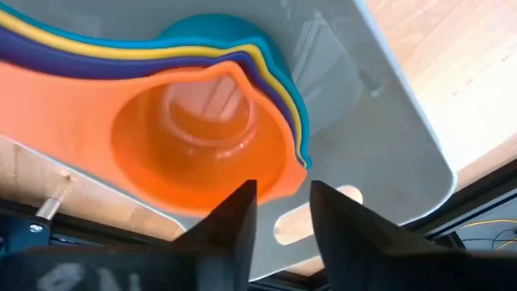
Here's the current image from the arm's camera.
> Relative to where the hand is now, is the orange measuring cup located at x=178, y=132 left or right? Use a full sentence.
Horizontally, the orange measuring cup located at x=178, y=132 is offset from the gripper to the left.
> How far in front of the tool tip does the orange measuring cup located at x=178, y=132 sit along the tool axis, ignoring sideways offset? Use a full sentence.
The gripper's remaining advance to be level with the orange measuring cup located at x=178, y=132 is 2.9cm.
